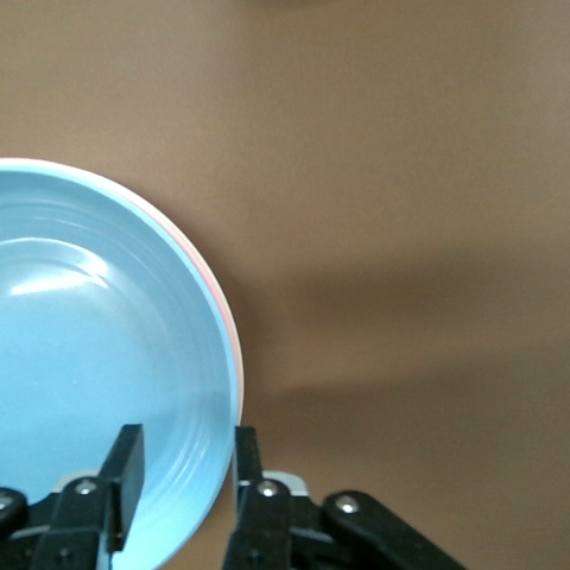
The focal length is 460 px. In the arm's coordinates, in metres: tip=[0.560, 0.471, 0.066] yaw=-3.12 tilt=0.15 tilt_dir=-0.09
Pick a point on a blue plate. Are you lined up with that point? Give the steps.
Blue plate: at (29, 369)
Going straight down, the gripper lands at: (211, 405)
Gap right in the image ≈ -0.096 m
Gap up in the image ≈ 0.011 m
Image right, in the arm's axes = (cos(yaw), sin(yaw)) = (cos(-3.12), sin(-3.12)) = (-1.000, -0.022)
Image up, in the arm's axes = (-sin(yaw), cos(yaw)) = (0.022, -1.000)
Move = gap right * image right + gap up * image up = -0.096 * (-1.000, -0.022) + 0.011 * (0.022, -1.000) = (0.096, -0.009) m
Goal = tip + move = (0.560, 0.471) + (0.096, -0.009) = (0.656, 0.462) m
Length of the move = sqrt(0.096^2 + (-0.009)^2) = 0.096 m
Lined up (within 0.02 m)? 0.096 >= 0.02, so no
